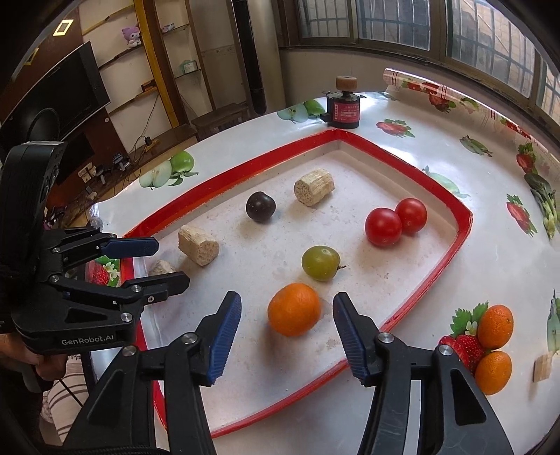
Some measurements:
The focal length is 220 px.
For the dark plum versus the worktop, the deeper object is the worktop.
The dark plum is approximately 27mm in width.
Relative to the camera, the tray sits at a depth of 154mm.
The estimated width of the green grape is 27mm.
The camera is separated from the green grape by 148mm.
